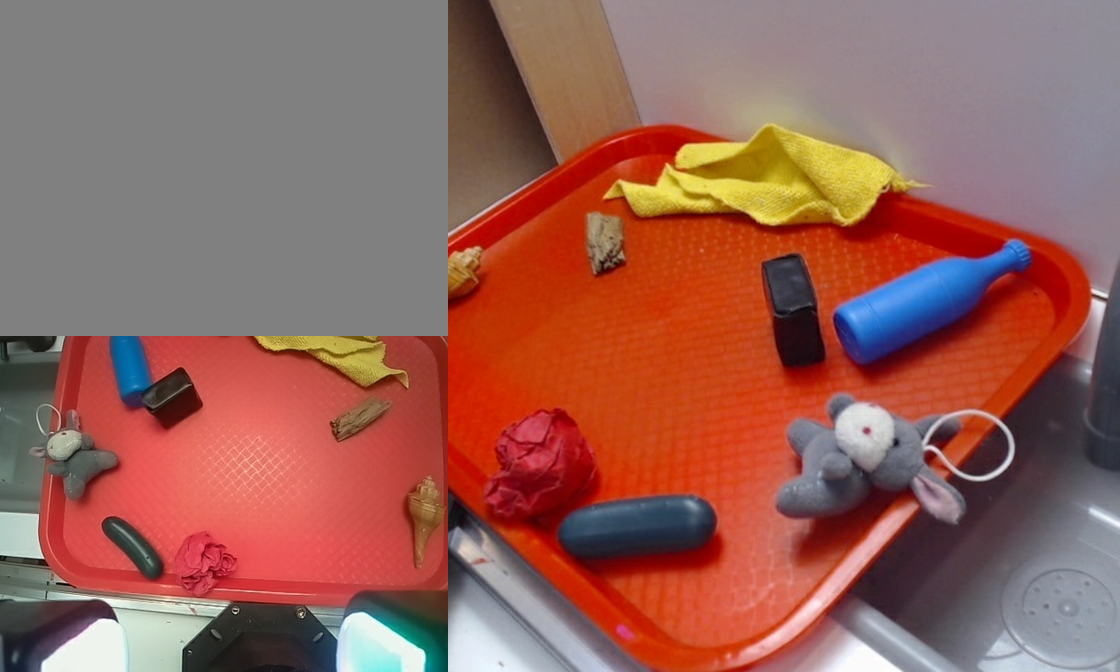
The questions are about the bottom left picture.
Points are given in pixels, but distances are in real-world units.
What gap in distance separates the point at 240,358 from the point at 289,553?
20.6cm

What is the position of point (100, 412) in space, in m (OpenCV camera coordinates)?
(-0.128, -0.095, 0.301)

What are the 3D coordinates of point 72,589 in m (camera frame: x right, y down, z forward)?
(-0.152, 0.085, 0.285)

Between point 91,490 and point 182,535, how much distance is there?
4.04 inches

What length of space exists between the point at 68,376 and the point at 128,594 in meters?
0.232

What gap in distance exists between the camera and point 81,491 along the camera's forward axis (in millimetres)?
278

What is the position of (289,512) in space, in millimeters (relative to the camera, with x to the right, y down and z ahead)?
(64, 8, 285)

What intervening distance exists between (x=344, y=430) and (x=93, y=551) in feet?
0.897

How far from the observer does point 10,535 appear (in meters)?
0.293

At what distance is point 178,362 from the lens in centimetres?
30.5

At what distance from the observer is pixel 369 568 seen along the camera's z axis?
277 mm

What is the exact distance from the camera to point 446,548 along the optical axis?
0.275 meters

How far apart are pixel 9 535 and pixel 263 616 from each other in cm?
27.2

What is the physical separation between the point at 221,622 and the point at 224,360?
0.260 meters

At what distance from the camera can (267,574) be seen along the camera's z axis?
278mm

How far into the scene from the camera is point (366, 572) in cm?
27.6

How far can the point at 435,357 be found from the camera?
30.0 centimetres

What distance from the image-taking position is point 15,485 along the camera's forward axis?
0.982 feet
